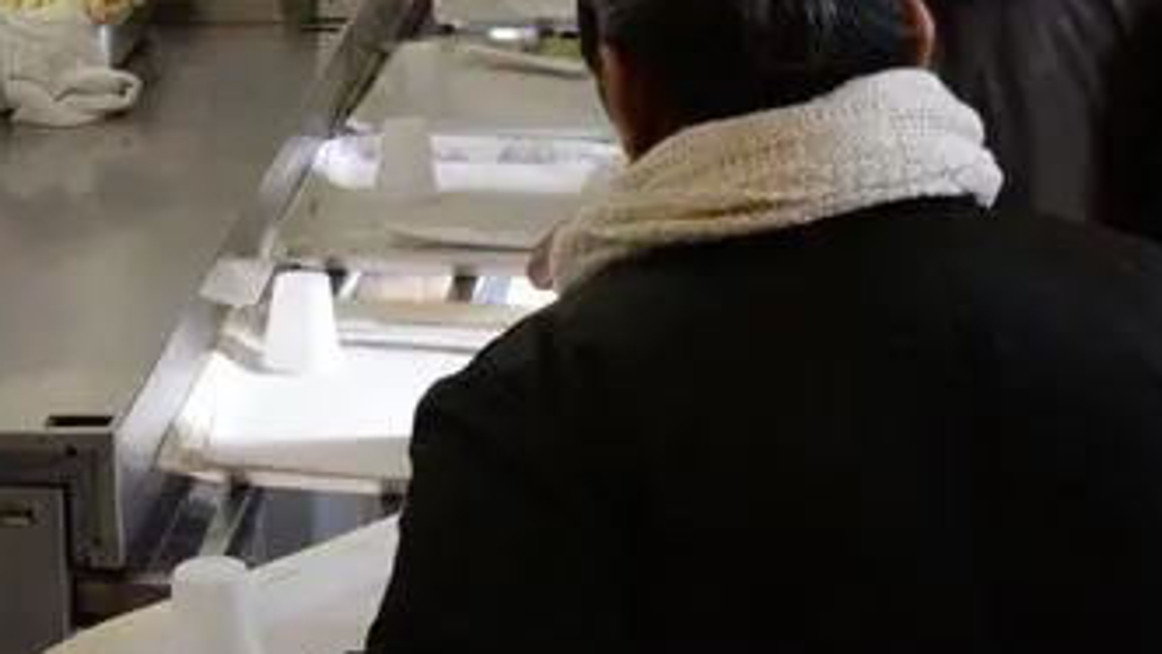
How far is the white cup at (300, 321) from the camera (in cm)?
322.5
